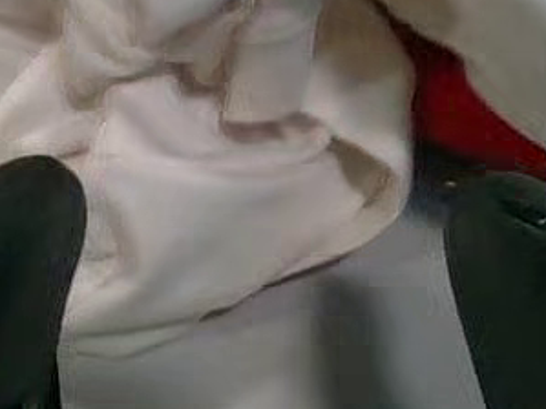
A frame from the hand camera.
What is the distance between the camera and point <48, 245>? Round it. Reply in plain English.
It's 8cm away.

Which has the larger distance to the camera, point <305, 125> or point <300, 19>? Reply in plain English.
Point <305, 125> is the more distant one.

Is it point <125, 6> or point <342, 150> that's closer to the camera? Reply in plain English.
That's point <125, 6>.

